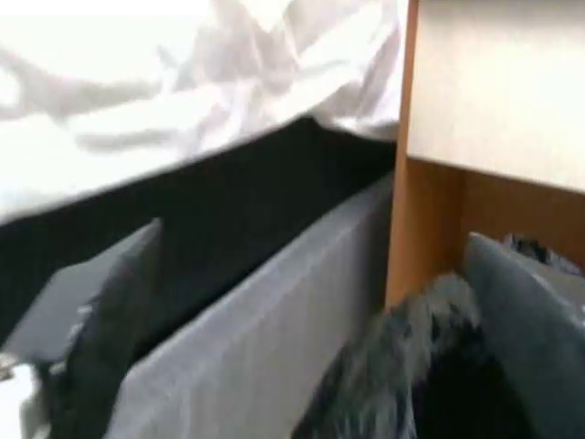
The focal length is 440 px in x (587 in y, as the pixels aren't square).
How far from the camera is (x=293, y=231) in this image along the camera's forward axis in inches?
23.11

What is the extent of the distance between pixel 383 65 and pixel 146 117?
431 mm

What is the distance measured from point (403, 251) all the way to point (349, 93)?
0.626ft

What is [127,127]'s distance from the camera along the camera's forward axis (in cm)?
28.9

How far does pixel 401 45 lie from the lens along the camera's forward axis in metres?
0.655

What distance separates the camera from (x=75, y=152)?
0.265 meters

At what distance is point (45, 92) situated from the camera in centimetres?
24.1

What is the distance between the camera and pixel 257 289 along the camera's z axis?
0.508 metres

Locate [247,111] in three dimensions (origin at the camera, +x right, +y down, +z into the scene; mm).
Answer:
(-39, -69, 378)

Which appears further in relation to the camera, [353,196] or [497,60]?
[353,196]

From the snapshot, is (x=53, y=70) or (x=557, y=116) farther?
(x=557, y=116)

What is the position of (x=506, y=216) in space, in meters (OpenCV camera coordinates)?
(0.399, -0.003, 0.832)

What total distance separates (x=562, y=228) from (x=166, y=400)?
71.6 centimetres

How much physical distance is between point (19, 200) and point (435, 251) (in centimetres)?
66.6

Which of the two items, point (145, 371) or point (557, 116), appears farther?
point (557, 116)

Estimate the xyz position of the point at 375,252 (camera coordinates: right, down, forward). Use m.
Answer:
(0.143, 0.044, 0.762)

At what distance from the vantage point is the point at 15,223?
0.274 m

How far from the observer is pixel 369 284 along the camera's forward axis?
0.753 m

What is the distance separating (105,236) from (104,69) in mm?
109

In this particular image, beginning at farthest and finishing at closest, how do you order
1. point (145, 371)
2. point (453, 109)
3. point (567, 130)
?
point (453, 109) > point (567, 130) > point (145, 371)

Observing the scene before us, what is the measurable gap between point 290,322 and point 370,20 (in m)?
0.276

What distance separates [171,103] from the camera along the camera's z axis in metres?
0.311

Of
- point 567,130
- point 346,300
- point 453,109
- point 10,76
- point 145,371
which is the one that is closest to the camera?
point 10,76
